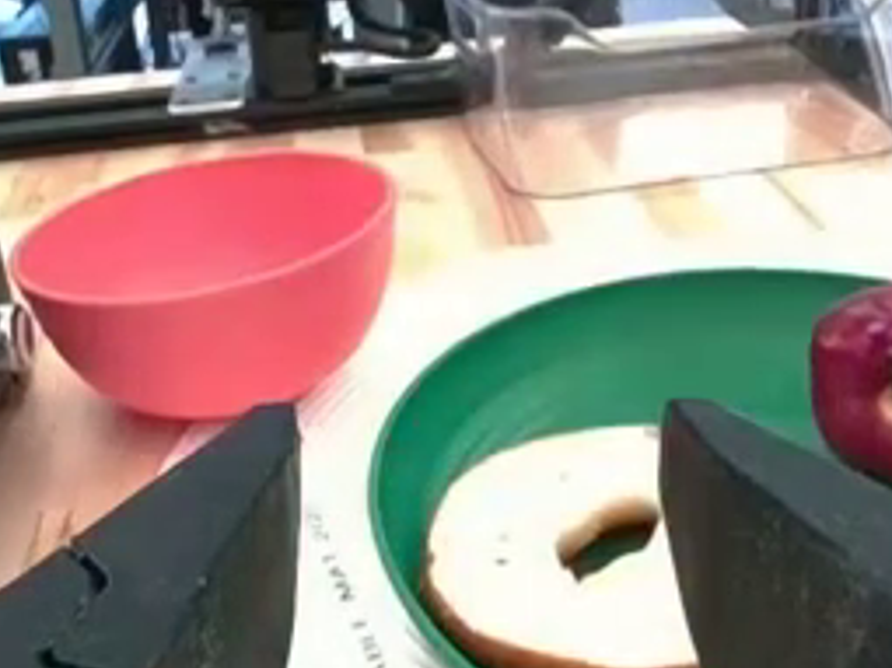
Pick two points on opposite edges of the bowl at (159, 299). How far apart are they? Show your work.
True size ≈ 13.5 cm
Edge pixels: (44, 331), (394, 244)
Apparent size = √((394 − 44)² + (331 − 244)²) = 361 px
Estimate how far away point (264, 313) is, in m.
0.397
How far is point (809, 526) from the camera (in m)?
0.076
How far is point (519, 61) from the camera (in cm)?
60.1
